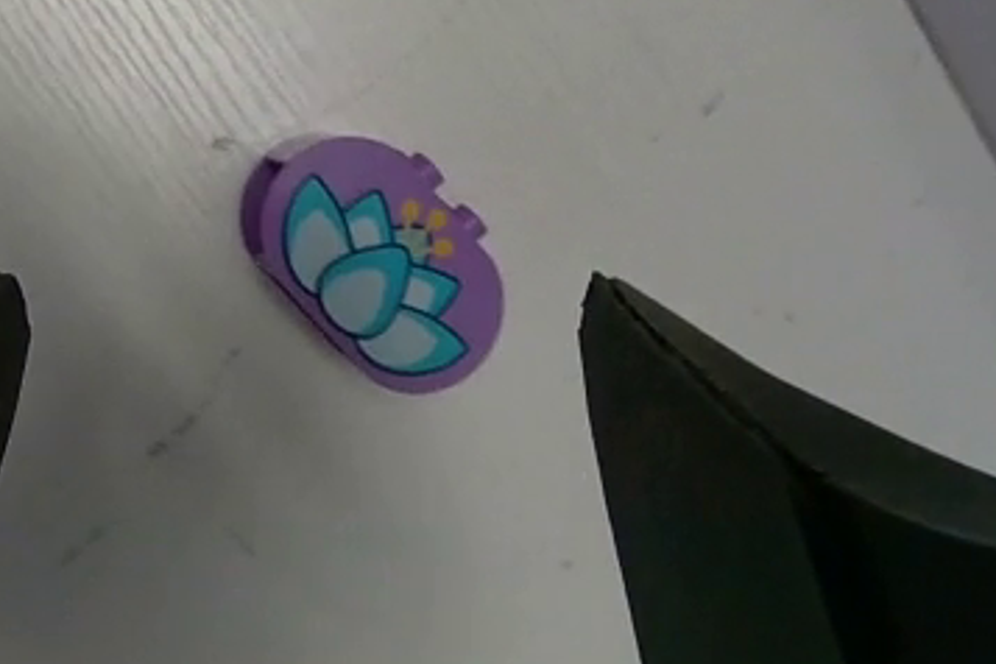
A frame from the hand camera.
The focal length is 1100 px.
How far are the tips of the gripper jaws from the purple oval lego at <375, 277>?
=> Roughly 90 mm.
